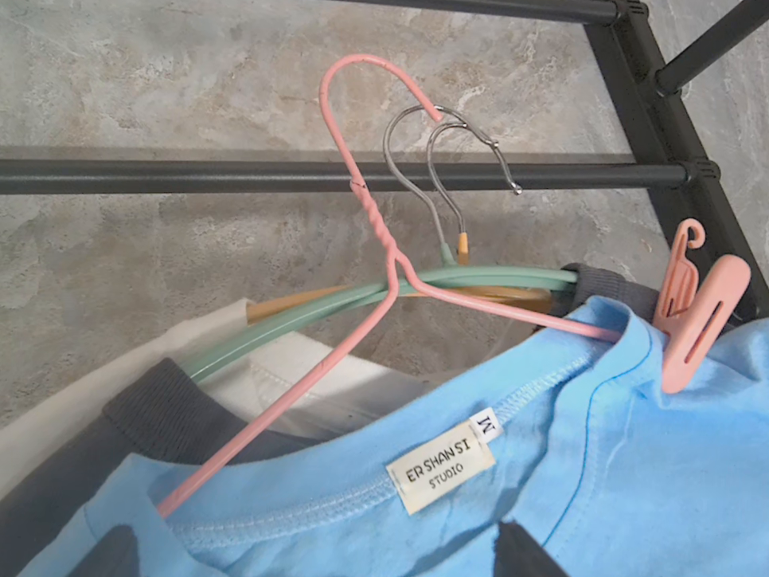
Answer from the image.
When the t-shirt at 737,509 is dragged toward the photo's centre, which side of it trails, left or right?

right

In a left-to-right scan of the image, is the t-shirt at 737,509 met before or after the midpoint?

after

If the coral clothespin had to be moved to sit on the centre marker, should it go right or left?

left

